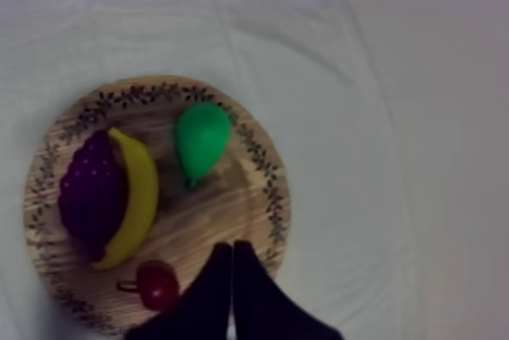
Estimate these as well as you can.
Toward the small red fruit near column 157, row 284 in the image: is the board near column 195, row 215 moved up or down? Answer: Down
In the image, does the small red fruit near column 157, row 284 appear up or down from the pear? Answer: Down
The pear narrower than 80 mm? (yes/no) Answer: Yes
